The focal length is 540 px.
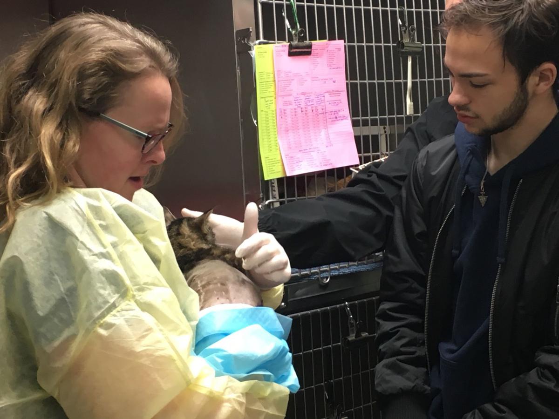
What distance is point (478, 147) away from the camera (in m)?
1.19

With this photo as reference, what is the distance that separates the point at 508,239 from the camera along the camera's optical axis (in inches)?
42.6

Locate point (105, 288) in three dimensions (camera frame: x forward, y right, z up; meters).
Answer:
(0.67, -0.22, -0.10)

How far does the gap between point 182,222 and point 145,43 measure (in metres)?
0.41

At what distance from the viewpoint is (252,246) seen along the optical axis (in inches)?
41.9

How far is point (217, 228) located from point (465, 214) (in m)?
0.54

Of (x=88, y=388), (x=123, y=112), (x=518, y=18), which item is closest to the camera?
(x=88, y=388)

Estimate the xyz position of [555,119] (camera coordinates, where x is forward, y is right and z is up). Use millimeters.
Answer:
(1100, 561, 183)

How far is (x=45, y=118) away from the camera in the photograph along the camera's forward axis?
29.2 inches

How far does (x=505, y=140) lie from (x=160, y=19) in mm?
846

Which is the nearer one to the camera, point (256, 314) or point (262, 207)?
point (256, 314)

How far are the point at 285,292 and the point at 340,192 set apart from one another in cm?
29

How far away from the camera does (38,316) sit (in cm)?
66

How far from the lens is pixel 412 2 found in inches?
63.3

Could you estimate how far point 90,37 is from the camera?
0.78 metres

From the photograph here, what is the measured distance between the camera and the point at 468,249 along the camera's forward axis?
1131 mm

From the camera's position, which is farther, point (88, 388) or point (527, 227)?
point (527, 227)

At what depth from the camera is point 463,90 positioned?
45.3 inches

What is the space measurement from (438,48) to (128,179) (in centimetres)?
119

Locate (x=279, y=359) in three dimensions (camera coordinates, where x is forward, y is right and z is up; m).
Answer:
(0.85, 0.00, -0.24)

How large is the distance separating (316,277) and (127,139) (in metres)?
0.75

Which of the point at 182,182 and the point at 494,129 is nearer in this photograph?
the point at 494,129

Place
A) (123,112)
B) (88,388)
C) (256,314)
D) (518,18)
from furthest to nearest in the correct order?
1. (518,18)
2. (256,314)
3. (123,112)
4. (88,388)
